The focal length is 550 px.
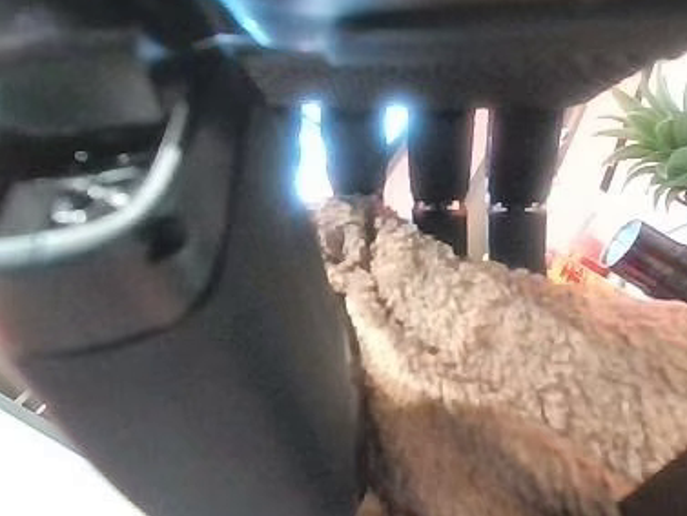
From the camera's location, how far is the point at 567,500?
75mm

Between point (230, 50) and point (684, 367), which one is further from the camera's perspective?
point (684, 367)

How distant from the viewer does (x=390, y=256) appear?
0.100 m

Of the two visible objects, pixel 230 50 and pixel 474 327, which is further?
pixel 474 327

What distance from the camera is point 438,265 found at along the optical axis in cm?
9.6

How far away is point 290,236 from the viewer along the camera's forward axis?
2.40 inches

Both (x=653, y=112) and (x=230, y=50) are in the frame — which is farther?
(x=653, y=112)

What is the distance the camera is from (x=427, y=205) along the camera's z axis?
14.0cm

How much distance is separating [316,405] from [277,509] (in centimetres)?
1.5

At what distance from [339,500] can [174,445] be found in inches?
1.03

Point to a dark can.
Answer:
(669,265)

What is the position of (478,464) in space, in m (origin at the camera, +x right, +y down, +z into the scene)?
(0.020, 0.030, 0.080)

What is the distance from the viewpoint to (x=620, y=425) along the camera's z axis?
0.256 feet

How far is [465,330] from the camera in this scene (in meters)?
0.088

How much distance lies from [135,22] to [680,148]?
40.7 cm

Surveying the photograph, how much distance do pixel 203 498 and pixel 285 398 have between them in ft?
0.059

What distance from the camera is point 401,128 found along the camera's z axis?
13.3 centimetres

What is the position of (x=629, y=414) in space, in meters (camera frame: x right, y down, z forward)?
(0.043, 0.023, 0.078)
